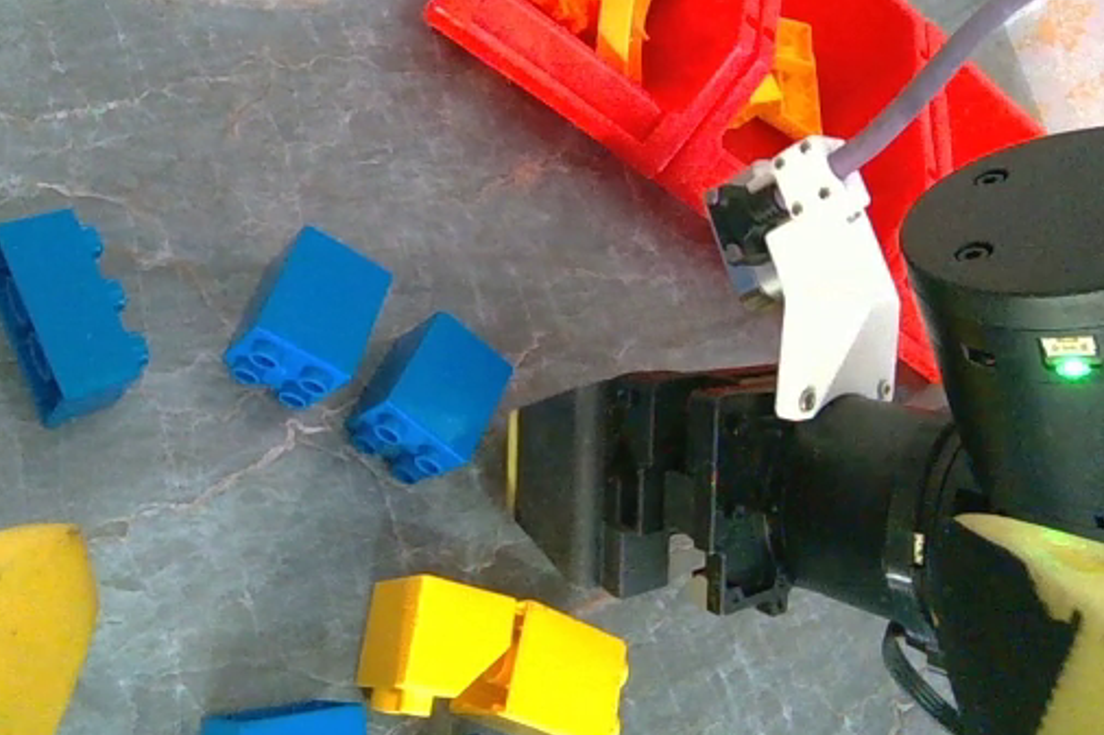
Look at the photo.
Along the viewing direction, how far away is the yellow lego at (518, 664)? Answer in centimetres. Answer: About 24.2 cm from the camera.
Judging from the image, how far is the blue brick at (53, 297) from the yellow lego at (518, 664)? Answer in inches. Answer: Best guess: 6.3 in.
